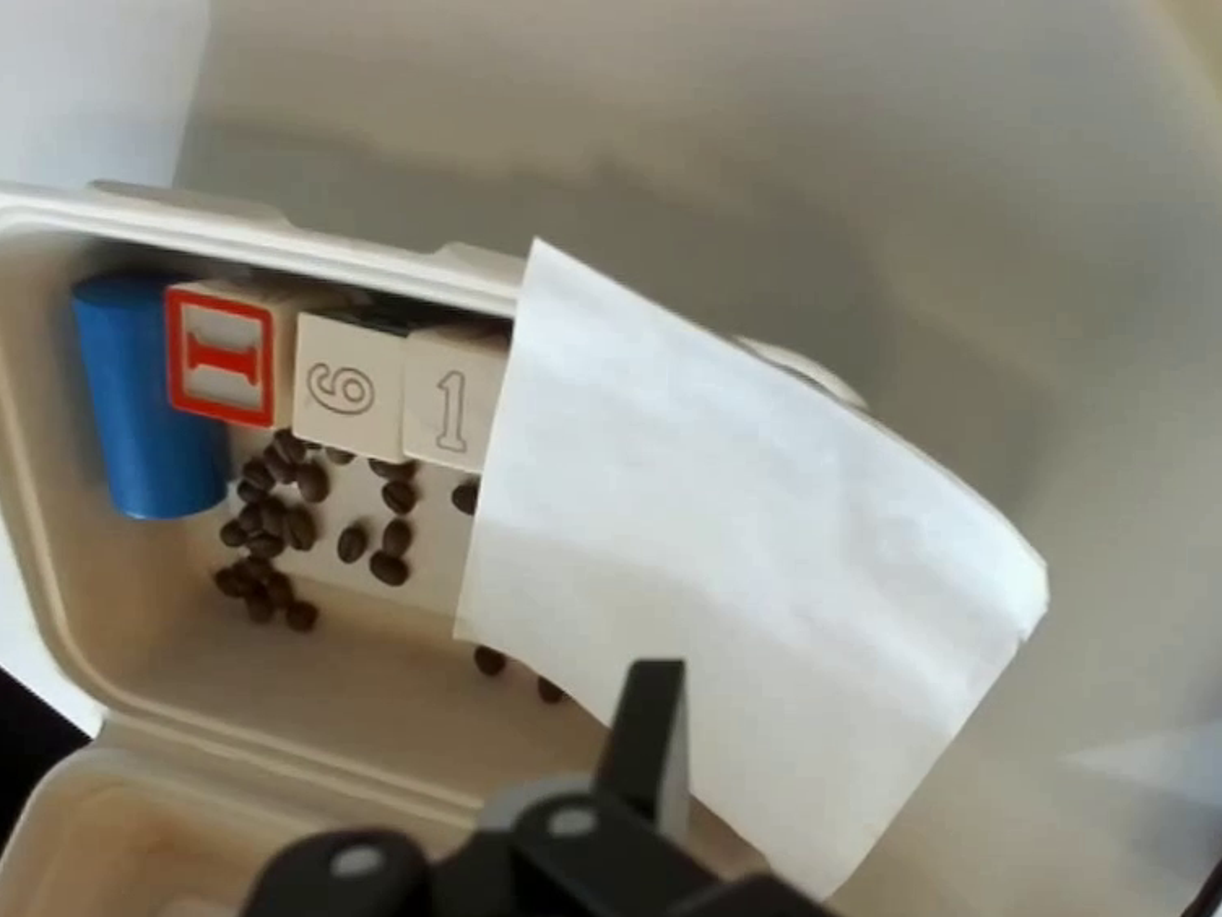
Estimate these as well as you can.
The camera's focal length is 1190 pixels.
Query: The white napkin @ (x=723, y=530) width? Tell me briefly.
Result: Looks like 12.4 centimeters.
Query: How far is the blue cylinder @ (x=166, y=444) located from the white napkin @ (x=723, y=530)? Tell me briefly.
Result: About 16.6 centimeters apart.
Query: Say which is nearer to the lens: the blue cylinder or the white napkin @ (x=723, y=530). Tell me briefly.
Result: The white napkin.
